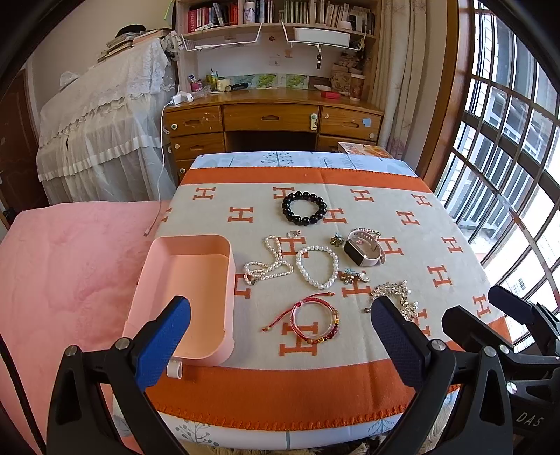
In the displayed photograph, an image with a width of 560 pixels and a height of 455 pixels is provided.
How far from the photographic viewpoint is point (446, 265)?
1.045 feet

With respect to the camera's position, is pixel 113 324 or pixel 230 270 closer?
pixel 230 270

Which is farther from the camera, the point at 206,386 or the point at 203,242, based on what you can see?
the point at 203,242

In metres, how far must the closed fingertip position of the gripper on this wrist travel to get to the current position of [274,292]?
0.167

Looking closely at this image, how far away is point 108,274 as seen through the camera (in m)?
0.441

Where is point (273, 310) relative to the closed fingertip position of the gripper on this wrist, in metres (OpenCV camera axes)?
(-0.007, 0.062, 0.143)

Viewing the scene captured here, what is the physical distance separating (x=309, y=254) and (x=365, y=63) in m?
1.401

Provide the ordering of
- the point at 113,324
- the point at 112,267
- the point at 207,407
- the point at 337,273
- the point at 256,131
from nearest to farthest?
1. the point at 207,407
2. the point at 337,273
3. the point at 113,324
4. the point at 112,267
5. the point at 256,131

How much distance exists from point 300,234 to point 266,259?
79 mm

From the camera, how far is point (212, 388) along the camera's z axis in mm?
198

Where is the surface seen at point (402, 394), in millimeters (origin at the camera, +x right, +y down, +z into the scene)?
(155, 196, 182)

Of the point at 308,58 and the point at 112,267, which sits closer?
the point at 112,267

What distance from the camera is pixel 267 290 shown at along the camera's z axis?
11.57 inches

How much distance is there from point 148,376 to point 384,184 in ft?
1.868

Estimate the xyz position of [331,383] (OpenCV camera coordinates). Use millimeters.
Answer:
(62, 171, 206)

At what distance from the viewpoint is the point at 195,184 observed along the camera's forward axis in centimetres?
47.7

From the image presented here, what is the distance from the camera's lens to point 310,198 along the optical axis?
16.98 inches

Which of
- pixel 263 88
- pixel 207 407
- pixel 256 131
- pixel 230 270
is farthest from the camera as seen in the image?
pixel 263 88

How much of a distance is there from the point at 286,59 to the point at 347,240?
146.9 centimetres

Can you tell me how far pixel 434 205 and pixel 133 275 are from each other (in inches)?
30.97

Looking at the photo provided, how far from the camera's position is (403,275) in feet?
1.009

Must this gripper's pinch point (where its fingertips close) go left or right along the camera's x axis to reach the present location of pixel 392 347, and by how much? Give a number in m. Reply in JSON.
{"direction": "right", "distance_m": 0.053}

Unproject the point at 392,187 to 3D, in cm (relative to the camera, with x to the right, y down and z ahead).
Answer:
(28.9, -12.7, 48.4)

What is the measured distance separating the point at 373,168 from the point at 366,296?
411mm

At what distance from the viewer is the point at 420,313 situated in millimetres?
259

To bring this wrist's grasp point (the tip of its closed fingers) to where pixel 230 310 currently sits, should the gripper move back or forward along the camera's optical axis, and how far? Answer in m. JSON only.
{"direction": "forward", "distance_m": 0.122}

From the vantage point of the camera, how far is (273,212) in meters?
0.406
